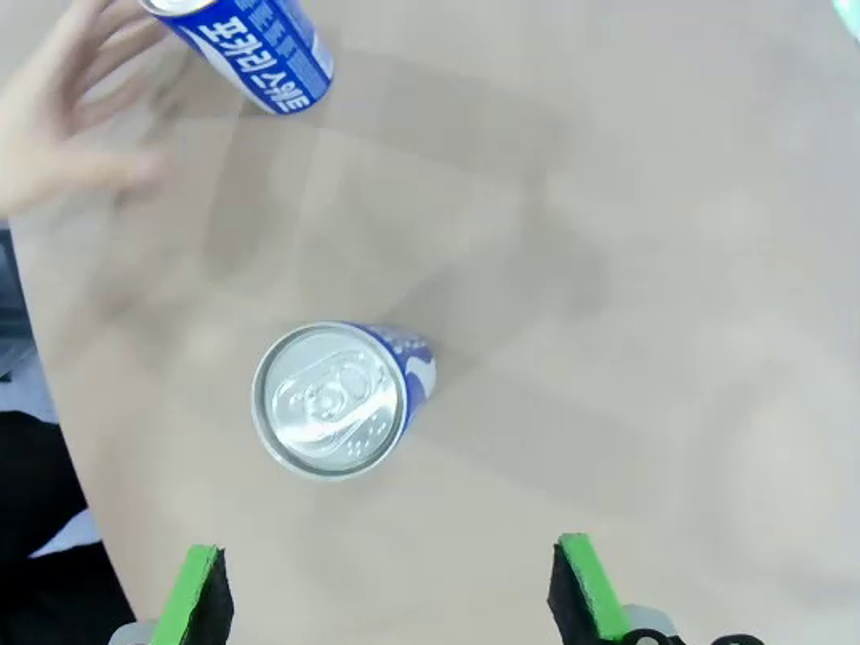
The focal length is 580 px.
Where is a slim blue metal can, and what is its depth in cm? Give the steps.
Pixel: (332, 399)
Opposite edges: (328, 479), (354, 324)
Apparent size = √((354 − 328)² + (479 − 324)²) = 157 px
Actual size ≈ 5.2 cm
Depth = focal length × actual size ÷ apparent size = 580 × 5.2 ÷ 157 = 19.2 cm
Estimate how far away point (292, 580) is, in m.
0.34
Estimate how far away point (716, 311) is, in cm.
28.3
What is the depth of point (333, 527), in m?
0.33
